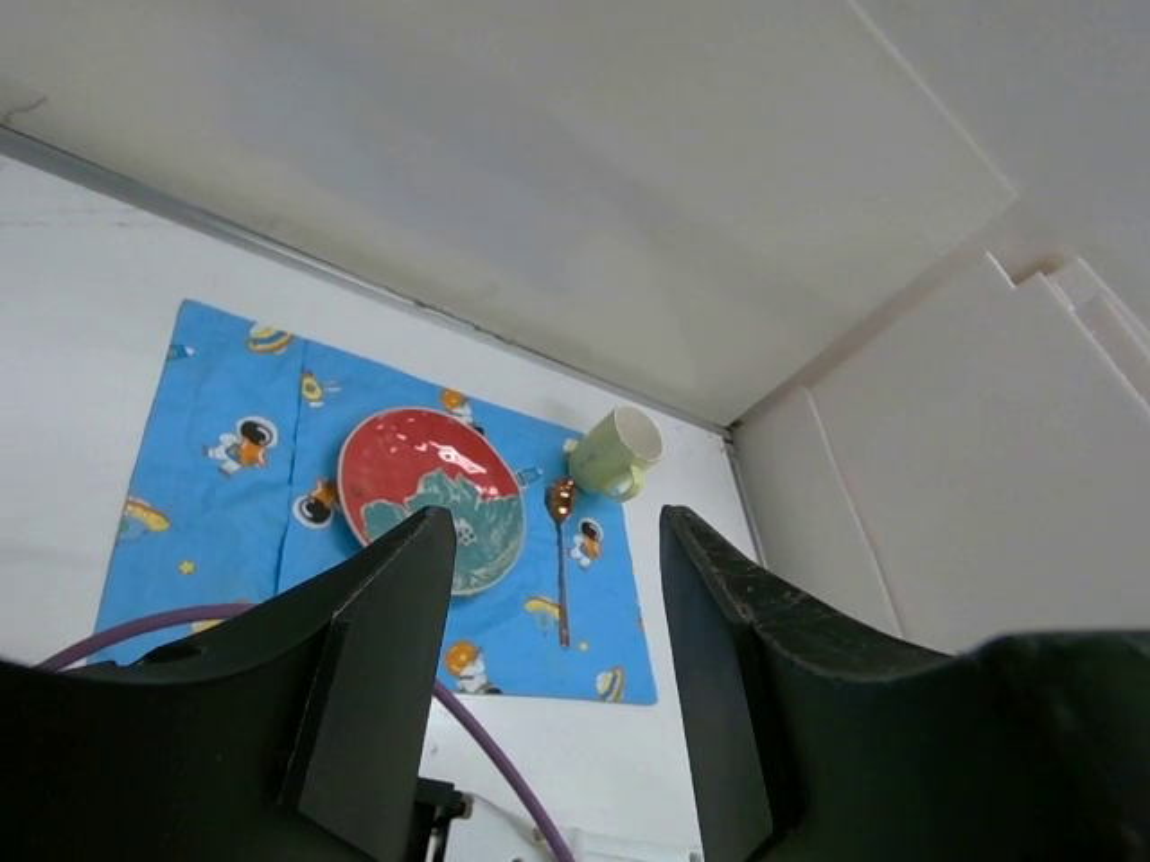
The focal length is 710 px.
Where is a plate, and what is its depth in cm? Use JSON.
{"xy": [408, 458], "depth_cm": 74.9}
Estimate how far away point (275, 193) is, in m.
0.76
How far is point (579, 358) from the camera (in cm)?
105.1
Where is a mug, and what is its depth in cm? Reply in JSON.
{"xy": [608, 462], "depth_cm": 85.2}
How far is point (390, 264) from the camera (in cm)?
85.9
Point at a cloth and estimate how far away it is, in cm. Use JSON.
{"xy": [234, 519], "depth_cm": 60.3}
